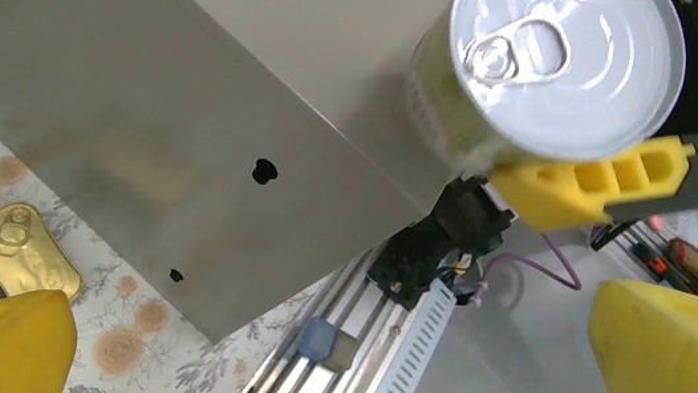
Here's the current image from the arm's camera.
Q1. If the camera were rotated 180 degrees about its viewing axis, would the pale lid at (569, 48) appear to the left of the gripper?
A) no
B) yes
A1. B) yes

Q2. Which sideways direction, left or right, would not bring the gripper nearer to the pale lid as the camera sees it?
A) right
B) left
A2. B) left

